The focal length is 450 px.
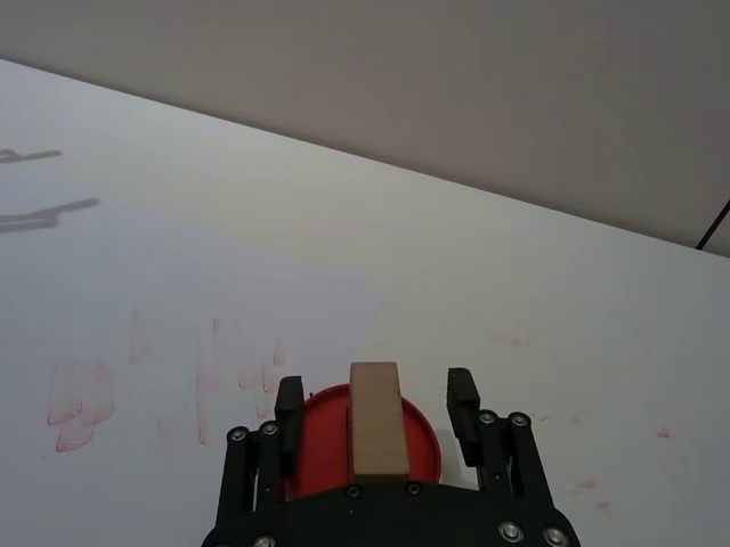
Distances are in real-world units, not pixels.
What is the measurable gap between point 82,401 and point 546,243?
311mm

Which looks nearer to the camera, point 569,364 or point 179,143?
point 569,364

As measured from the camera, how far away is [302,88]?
0.407 metres

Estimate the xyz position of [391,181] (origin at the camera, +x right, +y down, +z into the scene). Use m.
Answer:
(0.021, -0.078, 0.382)

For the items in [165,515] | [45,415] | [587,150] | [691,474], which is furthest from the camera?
[587,150]

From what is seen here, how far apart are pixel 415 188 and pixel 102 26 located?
35.3 cm

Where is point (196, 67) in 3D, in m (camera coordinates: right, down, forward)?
(-0.165, -0.199, 0.430)

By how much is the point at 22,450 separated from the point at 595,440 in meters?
0.245

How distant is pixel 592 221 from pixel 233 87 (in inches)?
13.84

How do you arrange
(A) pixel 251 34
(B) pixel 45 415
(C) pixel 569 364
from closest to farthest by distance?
(B) pixel 45 415 < (C) pixel 569 364 < (A) pixel 251 34

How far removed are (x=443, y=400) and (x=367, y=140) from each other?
274 millimetres

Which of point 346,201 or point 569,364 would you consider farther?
point 346,201

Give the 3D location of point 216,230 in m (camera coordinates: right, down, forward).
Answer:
(-0.100, -0.028, 0.296)

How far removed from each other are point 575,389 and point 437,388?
7.6 cm

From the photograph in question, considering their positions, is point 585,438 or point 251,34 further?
point 251,34

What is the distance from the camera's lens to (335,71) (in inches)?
15.29

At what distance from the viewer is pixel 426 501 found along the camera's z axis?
0.106 meters

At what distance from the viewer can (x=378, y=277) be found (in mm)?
283

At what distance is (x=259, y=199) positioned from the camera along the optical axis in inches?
13.05

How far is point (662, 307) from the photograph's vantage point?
0.302 metres

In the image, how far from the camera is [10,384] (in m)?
0.192

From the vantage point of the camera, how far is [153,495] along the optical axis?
0.541 ft

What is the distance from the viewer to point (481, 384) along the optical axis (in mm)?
228
